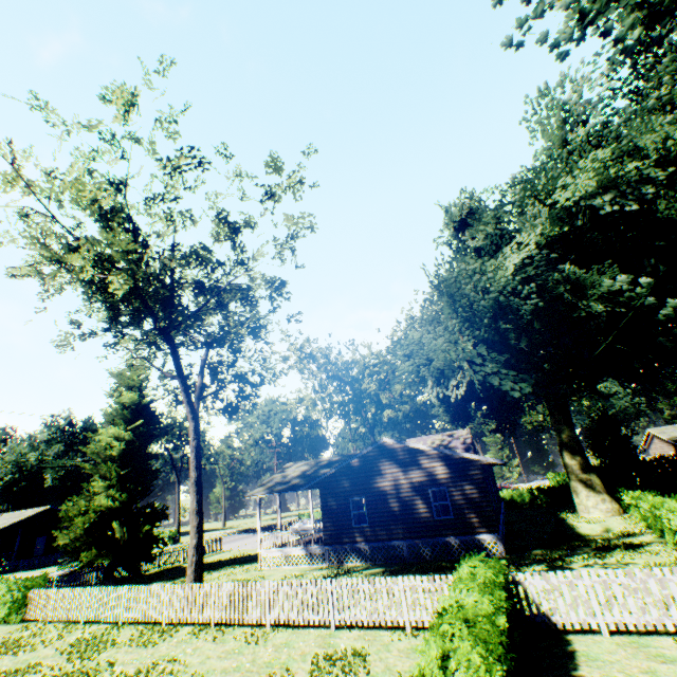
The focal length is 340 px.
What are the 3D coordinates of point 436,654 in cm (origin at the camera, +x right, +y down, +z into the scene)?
(140, 451, 484)

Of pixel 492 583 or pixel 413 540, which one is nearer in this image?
pixel 492 583

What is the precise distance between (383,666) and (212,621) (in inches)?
303

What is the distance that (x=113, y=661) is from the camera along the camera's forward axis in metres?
10.5

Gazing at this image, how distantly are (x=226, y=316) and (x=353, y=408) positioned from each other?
28.1m

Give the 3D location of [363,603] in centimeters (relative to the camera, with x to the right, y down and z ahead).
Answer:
(79, 844, 1078)

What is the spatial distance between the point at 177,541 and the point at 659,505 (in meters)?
52.6

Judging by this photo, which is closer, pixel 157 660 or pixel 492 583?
pixel 492 583

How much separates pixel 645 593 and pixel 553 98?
25.0 m

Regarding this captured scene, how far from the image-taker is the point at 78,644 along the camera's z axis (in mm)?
12633

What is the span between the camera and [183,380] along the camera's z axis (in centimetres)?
1819

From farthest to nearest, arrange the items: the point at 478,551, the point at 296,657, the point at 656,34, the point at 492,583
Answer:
1. the point at 478,551
2. the point at 656,34
3. the point at 296,657
4. the point at 492,583

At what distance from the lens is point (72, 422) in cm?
6362

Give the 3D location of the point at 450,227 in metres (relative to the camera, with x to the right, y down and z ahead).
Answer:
(9.20, -9.11, 27.91)

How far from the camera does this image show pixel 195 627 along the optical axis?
12.7 m

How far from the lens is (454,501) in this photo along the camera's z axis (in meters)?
18.8

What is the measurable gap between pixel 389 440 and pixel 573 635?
12.7 meters

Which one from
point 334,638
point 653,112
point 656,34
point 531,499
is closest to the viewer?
point 334,638

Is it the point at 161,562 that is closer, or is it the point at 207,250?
the point at 207,250

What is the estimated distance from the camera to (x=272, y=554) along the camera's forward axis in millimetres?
22281

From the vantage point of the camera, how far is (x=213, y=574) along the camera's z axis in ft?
73.5

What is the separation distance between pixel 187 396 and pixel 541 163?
2507 cm

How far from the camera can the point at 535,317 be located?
20859 millimetres
